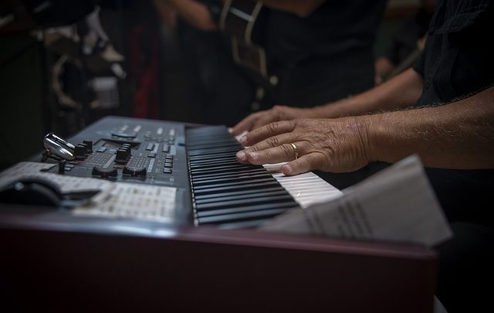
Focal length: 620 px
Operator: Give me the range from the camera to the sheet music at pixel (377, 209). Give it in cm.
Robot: approximately 58.1 cm
